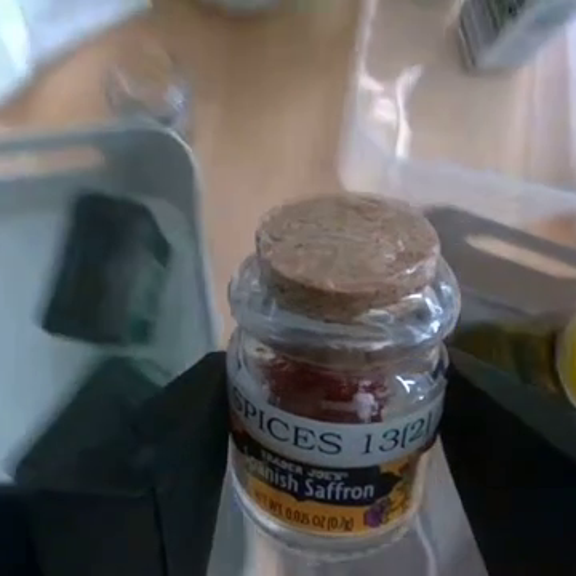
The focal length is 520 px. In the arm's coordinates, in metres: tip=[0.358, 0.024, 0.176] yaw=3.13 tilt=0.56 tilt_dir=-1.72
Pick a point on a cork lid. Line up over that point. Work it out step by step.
Cork lid: at (346, 256)
Going straight down, the gripper lands at: (328, 376)
Gap right in the image ~ -0.002 m
Gap up in the image ~ 0.018 m
Image right, in the arm's axes = (cos(yaw), sin(yaw)) = (cos(3.13), sin(3.13)) = (-1.000, 0.012)
Image up, in the arm's axes = (-sin(yaw), cos(yaw)) = (-0.012, -1.000)
Move = gap right * image right + gap up * image up = -0.002 * (-1.000, 0.012) + 0.018 * (-0.012, -1.000) = (0.002, -0.018) m
Target = tip + move = (0.358, 0.024) + (0.002, -0.018) = (0.360, 0.006) m
Distance to move = sqrt(0.002**2 + (-0.018)**2) = 0.018 m
Already lined up (within 0.02 m)? 0.018 < 0.02, so yes
